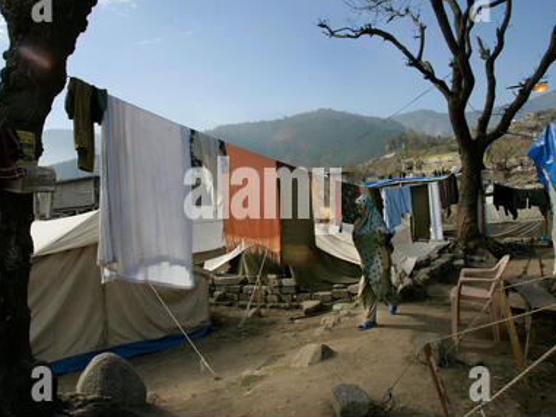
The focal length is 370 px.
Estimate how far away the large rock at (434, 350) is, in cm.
361.2
